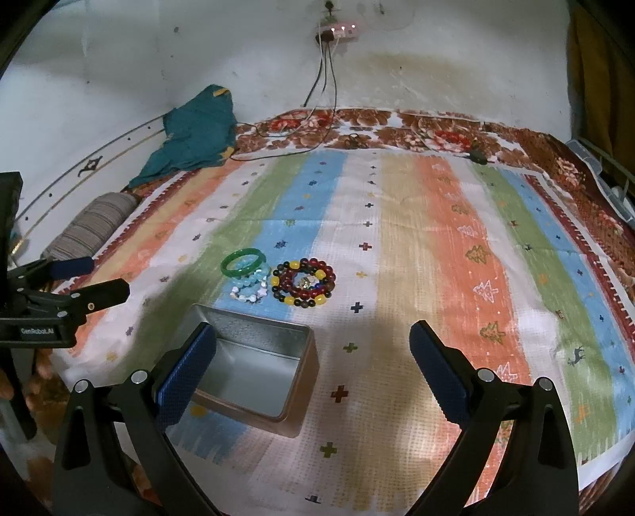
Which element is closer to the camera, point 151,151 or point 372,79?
point 372,79

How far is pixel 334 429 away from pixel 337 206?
394 millimetres

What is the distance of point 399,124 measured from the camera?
79.2cm

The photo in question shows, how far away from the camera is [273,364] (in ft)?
0.820

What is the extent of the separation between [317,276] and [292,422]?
199 millimetres

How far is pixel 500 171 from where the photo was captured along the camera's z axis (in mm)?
565

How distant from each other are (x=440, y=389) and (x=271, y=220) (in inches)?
17.35

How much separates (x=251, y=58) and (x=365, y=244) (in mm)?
1061

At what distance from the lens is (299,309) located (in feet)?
1.022

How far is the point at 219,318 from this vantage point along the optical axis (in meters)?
0.250

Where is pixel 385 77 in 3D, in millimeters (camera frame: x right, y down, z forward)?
(280, -741, 767)

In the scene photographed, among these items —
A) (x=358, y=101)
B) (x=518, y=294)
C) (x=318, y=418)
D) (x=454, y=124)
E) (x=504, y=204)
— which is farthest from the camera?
(x=358, y=101)

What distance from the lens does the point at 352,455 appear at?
0.163 metres

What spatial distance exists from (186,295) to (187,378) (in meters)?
0.305

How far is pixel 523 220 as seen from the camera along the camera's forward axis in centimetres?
39.8

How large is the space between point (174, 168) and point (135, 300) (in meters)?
0.688

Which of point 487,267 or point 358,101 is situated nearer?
point 487,267

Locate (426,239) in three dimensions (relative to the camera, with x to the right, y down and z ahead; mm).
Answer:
(179, -33, 373)

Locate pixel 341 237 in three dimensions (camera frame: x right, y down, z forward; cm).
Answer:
(4.0, -3.5, 40.1)

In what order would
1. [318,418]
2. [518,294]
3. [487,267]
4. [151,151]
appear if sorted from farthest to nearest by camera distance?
[151,151] → [487,267] → [518,294] → [318,418]

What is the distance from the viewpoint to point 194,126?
2.831 ft

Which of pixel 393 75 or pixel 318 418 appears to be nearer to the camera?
pixel 318 418

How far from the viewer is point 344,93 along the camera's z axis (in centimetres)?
85.9
